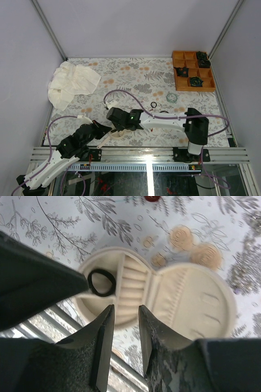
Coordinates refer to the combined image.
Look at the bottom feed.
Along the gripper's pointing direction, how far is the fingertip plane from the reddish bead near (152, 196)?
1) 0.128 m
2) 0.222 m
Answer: 1)
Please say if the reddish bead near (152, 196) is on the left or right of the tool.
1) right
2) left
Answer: 1)
